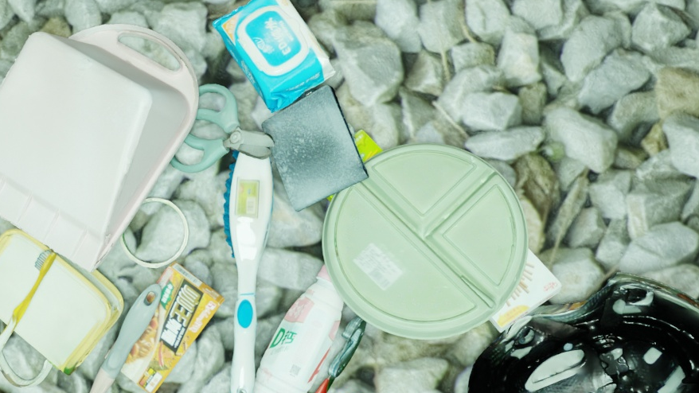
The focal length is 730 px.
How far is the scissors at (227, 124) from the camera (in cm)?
84.6
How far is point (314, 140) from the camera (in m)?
0.839
